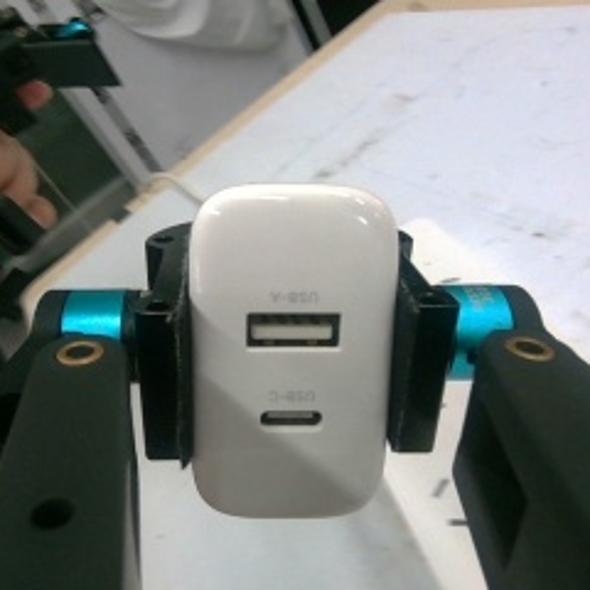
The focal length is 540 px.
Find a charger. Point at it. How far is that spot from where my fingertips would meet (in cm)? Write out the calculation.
Where the fingertips would meet: at (272, 325), depth ~ 11.2 cm
Charger: at (296, 352), depth ~ 8.7 cm
Forward = object depth - fingertip depth = 8.7 - 11.2 = -2.5 cm
Right of the fingertips ~ 0.2 cm
Down from the fingertips ~ 0.3 cm
Distance = sqrt(forward**2 + right**2 + down**2) = sqrt((-2.5)**2 + 0.2**2 + 0.3**2) = 2.5 cm
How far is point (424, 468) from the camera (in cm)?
19.4
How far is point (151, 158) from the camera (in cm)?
241.5
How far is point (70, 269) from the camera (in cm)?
57.1
